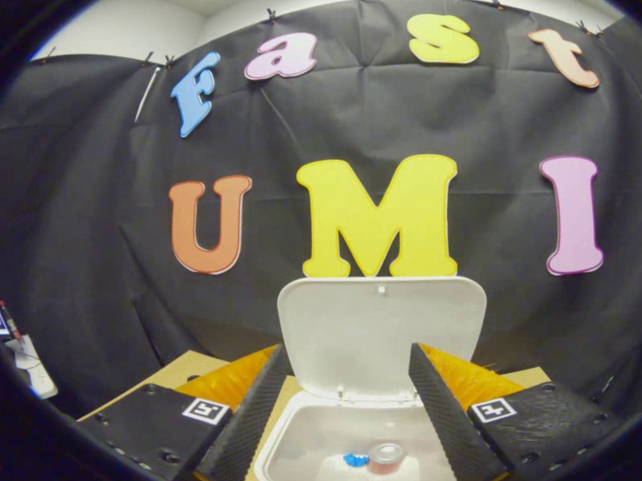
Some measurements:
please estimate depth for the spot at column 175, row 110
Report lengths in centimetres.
69.2 centimetres
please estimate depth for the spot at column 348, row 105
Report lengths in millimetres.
533 millimetres
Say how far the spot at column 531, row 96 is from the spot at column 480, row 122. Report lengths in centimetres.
18.1 centimetres
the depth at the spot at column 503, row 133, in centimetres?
41.6 centimetres
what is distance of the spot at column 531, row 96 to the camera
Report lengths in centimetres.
35.4 centimetres
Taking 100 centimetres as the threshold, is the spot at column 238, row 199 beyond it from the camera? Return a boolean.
False
